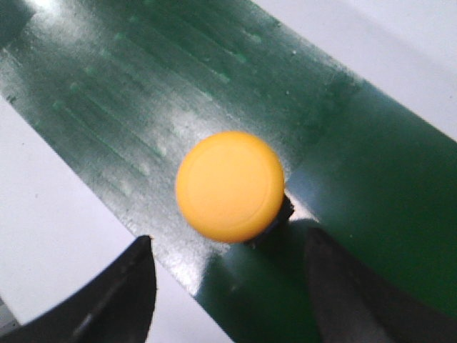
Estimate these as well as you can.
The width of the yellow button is 40 mm.
